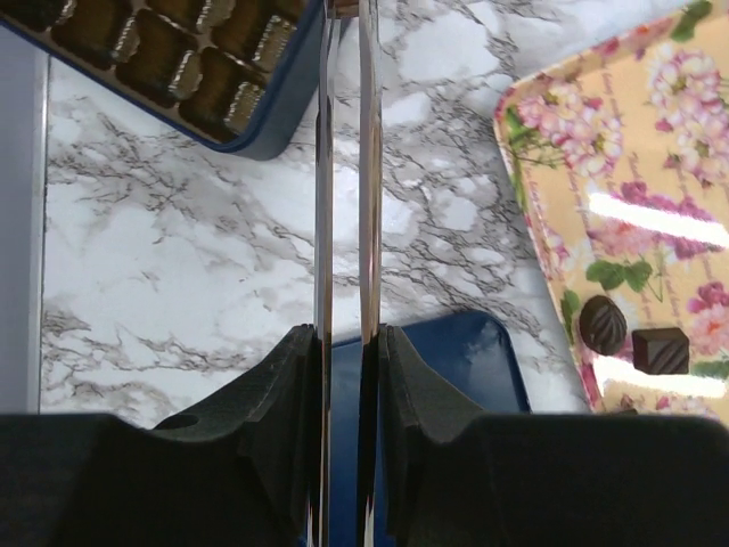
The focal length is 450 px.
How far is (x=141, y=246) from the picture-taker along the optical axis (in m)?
0.317

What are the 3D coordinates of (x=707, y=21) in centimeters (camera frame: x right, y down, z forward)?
(18.6, -14.1, 24.3)

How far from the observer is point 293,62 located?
23.0 centimetres

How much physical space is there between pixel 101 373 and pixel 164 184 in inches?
6.12

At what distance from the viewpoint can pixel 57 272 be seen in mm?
331

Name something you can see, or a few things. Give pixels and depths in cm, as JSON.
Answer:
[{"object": "dark blue gridded box", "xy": [182, 70], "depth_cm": 28.7}]

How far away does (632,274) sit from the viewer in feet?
0.884

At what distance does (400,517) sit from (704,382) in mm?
289

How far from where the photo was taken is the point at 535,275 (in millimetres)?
282

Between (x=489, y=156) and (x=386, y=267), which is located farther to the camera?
(x=386, y=267)

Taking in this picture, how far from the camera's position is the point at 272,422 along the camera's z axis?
79 mm

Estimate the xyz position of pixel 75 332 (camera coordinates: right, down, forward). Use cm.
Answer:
(-22.3, 4.1, 33.7)

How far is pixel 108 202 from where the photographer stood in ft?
1.034

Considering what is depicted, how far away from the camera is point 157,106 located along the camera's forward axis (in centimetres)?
24.7

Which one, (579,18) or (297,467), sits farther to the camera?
(579,18)

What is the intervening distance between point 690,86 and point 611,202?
0.075 meters

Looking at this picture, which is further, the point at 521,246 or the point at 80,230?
the point at 80,230

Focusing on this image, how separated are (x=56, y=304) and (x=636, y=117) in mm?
416
